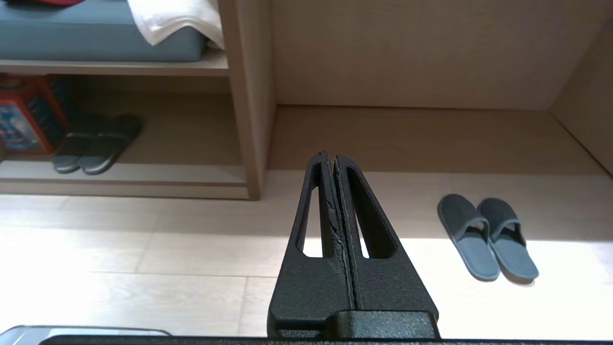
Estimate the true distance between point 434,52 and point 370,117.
~0.333 metres
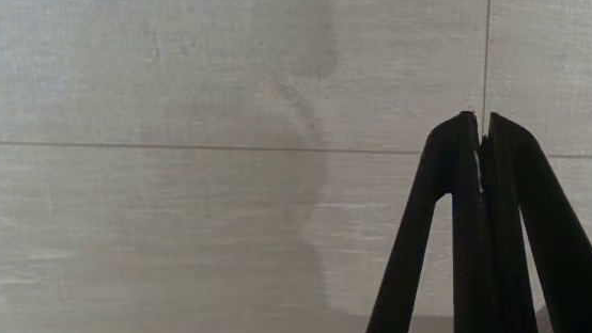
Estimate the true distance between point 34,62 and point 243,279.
~0.205 metres
